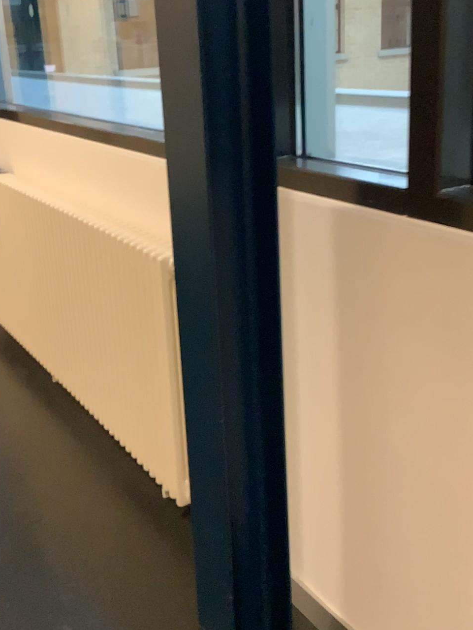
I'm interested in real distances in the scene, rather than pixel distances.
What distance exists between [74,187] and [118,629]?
58.4 inches

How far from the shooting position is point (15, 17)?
13.7 feet

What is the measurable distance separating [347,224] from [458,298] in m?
0.30

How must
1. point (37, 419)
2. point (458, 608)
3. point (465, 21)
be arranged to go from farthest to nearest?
point (37, 419) > point (458, 608) > point (465, 21)

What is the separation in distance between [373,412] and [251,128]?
0.62 meters

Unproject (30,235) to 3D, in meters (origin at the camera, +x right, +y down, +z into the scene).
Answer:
(-0.82, -0.31, 3.09)

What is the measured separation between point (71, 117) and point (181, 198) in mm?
1612

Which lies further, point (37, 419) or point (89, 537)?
point (37, 419)

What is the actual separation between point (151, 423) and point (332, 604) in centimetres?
75

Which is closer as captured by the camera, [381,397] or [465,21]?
[465,21]

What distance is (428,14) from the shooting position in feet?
4.15

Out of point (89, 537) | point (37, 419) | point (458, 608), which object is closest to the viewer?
point (458, 608)

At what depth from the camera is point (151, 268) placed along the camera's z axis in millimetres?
2125

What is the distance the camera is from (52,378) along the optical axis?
3295mm

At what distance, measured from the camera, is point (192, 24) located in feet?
4.25

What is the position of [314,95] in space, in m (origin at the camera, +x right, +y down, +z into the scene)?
(0.18, -0.50, 1.76)

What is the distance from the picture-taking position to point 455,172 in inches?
53.3

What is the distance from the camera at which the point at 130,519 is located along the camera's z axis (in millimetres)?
2386

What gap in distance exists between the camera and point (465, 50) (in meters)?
1.27

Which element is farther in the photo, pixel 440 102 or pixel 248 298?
pixel 248 298

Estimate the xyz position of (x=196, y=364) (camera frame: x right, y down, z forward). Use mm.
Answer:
(-81, 99, 1602)

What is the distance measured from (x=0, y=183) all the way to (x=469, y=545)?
2602 mm

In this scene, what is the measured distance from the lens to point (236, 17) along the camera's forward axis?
4.50 feet
